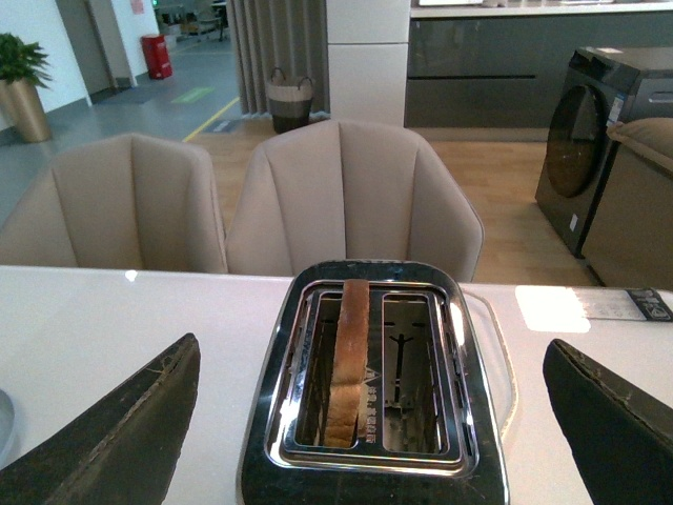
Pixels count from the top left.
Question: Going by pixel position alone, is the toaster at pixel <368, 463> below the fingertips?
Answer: yes

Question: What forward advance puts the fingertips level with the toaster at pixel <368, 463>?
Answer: 65 millimeters

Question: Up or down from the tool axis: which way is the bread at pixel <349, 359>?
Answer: down

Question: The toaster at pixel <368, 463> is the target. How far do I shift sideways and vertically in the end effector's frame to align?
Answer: right: 9 millimeters, then down: 143 millimeters

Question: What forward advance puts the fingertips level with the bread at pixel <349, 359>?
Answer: 114 millimeters

